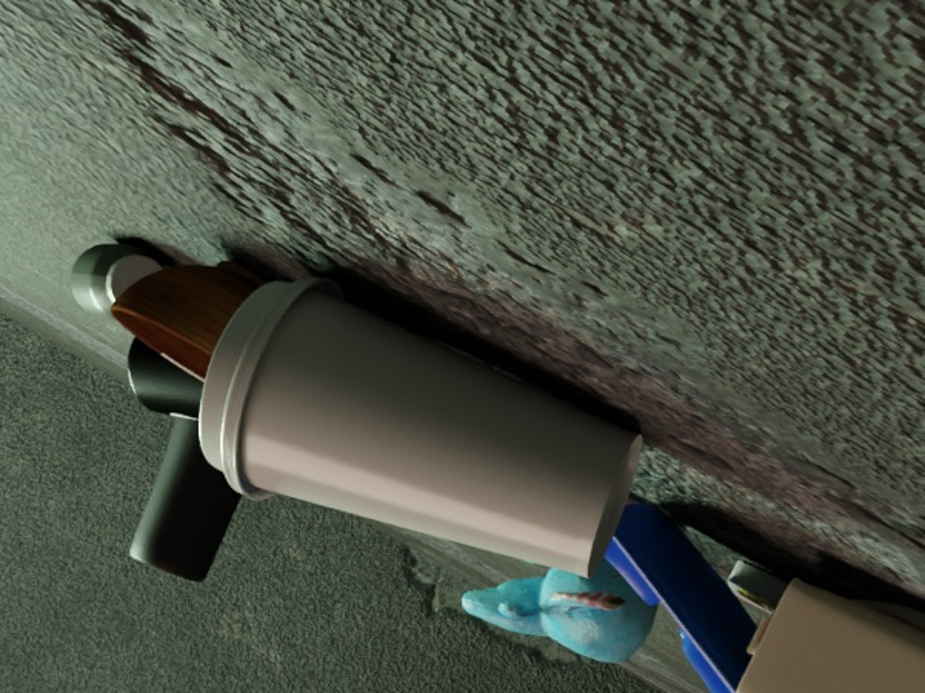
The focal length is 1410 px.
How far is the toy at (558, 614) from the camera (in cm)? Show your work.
Edges: (466, 591), (638, 649)
Actual size parallel to the image plane ≈ 16.9 cm
Size in pixels = √((638 − 466)² + (649 − 591)²) = 182 px
Distance from the camera = focal length × actual size / size in pixels = 1410 × 16.9 / 182 = 130.9 cm
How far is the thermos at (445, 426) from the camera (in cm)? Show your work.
Edges: (211, 356), (610, 540)
Actual size parallel to the image plane ≈ 24.1 cm
Size in pixels = √((610 − 211)² + (540 − 356)²) = 439 px
Distance from the camera = focal length × actual size / size in pixels = 1410 × 24.1 / 439 = 77.4 cm
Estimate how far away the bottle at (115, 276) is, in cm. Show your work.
Edges: (78, 303), (142, 249)
Actual size parallel to the image plane ≈ 6.5 cm
Size in pixels = √((142 − 78)² + (303 − 249)²) = 84 px
Distance from the camera = focal length × actual size / size in pixels = 1410 × 6.5 / 84 = 109.1 cm
